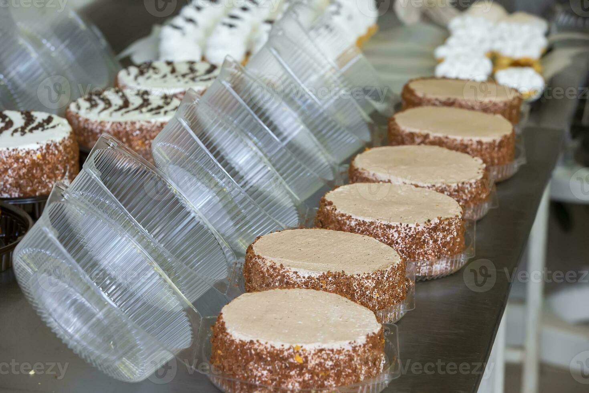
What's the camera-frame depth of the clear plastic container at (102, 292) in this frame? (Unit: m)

About 1.21m

